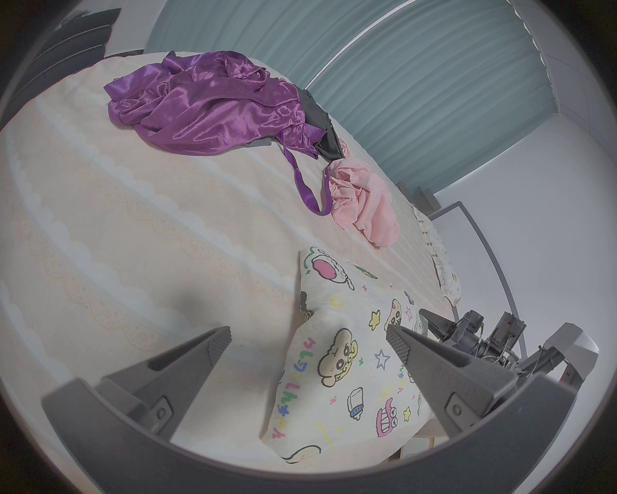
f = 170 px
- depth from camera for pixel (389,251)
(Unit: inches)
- Estimated at 16.5 in.
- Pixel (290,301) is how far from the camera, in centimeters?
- Looks like 16.2 cm.
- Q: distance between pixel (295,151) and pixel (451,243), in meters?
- 1.555 m
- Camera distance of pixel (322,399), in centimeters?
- I'd estimate 9.3 cm.
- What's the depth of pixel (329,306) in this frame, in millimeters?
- 134 mm from the camera.
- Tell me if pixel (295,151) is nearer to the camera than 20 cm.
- Nope
